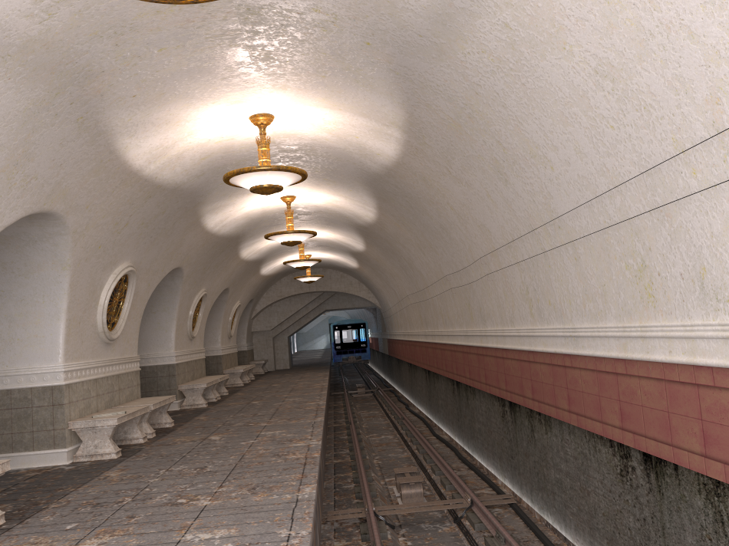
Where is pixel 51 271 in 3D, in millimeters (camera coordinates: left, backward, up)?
(3804, -8294, 23)

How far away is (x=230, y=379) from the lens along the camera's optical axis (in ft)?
67.3

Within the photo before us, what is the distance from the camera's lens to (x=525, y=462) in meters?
8.62

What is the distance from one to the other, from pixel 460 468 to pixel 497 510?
2.68 m

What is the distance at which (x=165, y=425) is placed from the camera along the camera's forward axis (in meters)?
11.4

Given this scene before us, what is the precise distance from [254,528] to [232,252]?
39.0 ft

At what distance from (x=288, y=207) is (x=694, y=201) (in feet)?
32.1

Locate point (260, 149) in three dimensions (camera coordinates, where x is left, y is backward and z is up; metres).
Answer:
(1.24, -8.15, 1.48)

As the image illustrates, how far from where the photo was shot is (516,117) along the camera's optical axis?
5.46 metres

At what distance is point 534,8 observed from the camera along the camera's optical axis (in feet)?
13.5

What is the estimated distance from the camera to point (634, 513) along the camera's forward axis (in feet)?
17.9

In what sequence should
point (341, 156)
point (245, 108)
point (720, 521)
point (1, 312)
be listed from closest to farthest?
point (720, 521) < point (245, 108) < point (1, 312) < point (341, 156)

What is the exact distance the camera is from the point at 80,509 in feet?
19.3

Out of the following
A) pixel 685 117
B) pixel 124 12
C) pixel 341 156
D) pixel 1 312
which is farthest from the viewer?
pixel 341 156

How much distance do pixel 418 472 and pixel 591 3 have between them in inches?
367

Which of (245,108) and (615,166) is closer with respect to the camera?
(615,166)

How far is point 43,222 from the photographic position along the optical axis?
299 inches

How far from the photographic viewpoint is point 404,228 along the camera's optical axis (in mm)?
12311

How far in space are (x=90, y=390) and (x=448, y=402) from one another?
7.47 meters

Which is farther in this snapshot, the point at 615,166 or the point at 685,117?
the point at 615,166

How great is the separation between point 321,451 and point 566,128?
492 cm

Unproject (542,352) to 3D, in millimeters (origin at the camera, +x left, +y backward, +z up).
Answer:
(-1893, -7236, -846)

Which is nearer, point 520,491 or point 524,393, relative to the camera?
point 524,393
